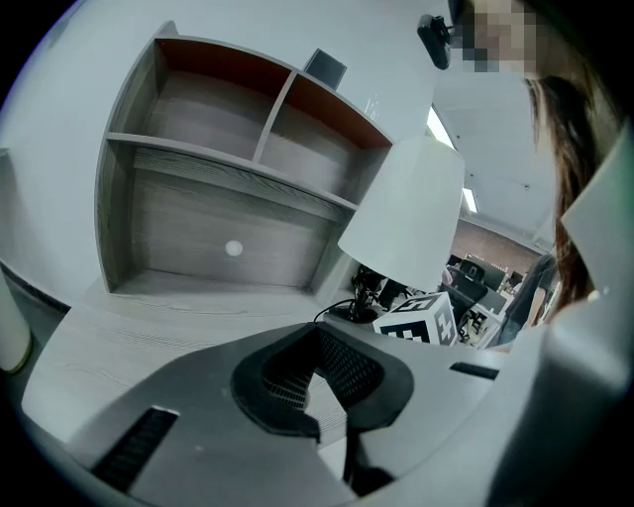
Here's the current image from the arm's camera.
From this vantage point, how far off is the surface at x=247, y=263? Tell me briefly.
The surface at x=247, y=263 is at a depth of 441 millimeters.

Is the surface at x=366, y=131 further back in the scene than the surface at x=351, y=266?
no

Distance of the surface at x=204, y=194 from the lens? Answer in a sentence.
The surface at x=204, y=194 has a depth from the camera of 314 millimeters.

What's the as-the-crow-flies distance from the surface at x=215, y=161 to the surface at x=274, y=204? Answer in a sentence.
Going straight from the surface at x=215, y=161 to the surface at x=274, y=204 covers 189 millimeters.

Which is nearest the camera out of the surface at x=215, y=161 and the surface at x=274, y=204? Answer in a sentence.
Comparing the surface at x=215, y=161 with the surface at x=274, y=204, the nearer to the camera is the surface at x=215, y=161.

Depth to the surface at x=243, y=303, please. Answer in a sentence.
Measured from the camera, the surface at x=243, y=303 is 372 millimeters away.

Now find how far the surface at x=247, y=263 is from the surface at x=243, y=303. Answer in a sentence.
In the real scene, the surface at x=243, y=303 and the surface at x=247, y=263 are separated by 125 millimeters, point to point.

